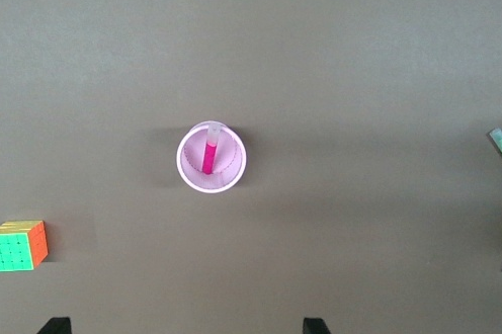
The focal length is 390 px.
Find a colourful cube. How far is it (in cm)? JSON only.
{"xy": [17, 244], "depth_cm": 57.7}
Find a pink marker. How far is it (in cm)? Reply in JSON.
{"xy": [215, 128], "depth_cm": 49.5}
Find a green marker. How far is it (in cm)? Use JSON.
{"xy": [496, 134], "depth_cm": 60.3}
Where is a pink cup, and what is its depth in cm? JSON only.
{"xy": [226, 174], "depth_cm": 57.4}
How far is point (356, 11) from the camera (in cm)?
55.7
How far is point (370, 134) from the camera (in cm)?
60.4
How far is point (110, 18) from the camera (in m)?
0.55
